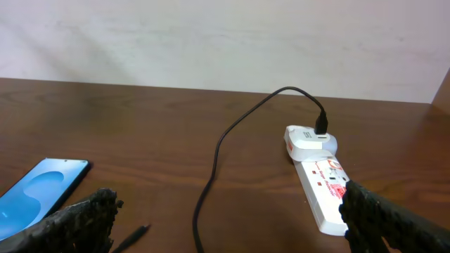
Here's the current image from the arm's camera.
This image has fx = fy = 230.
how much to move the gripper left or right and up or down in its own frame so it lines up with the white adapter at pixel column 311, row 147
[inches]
Aligning the claw with the white adapter at pixel column 311, row 147 in the gripper's own frame takes 5.2 inches right and 4.0 inches down.
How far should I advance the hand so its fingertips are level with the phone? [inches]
The gripper's remaining advance to be level with the phone is 5.7 inches.
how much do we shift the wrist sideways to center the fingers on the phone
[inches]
Taken left-right from the claw, the phone is located 9.0 inches left.
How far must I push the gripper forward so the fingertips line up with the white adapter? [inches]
Measured along the approach axis, the fingertips are short of the white adapter by 8.8 inches.
